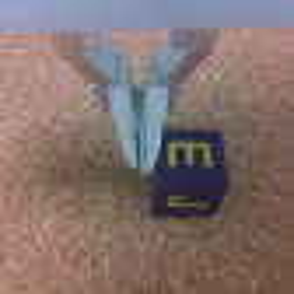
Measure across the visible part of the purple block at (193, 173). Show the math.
Physical span ≈ 3.3 cm
Opposite edges: (155, 173), (225, 173)
Apparent span = 225 - 155 = 70 px
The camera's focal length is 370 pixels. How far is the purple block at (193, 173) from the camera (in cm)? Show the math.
Distance = focal length · physical span / apparent span = 370 · 3.3 / 70 = 17.4 cm
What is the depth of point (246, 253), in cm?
19.2
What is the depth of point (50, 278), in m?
0.184
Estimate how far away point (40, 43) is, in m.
0.276
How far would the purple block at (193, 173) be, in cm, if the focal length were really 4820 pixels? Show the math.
Distance = focal length · physical span / apparent span = 4820 · 3.3 / 70 = 227.2 cm
